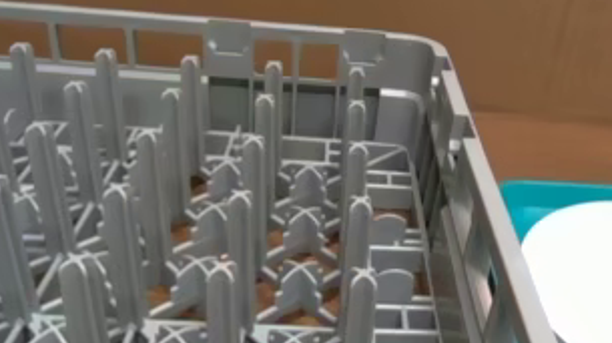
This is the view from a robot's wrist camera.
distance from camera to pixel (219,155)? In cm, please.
about 48.1 centimetres

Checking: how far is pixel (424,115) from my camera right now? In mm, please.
about 457 millimetres

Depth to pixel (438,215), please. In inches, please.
about 14.5 inches

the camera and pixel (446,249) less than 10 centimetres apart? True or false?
false

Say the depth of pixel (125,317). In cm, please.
about 32.3 centimetres

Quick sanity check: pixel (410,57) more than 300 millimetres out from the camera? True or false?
true

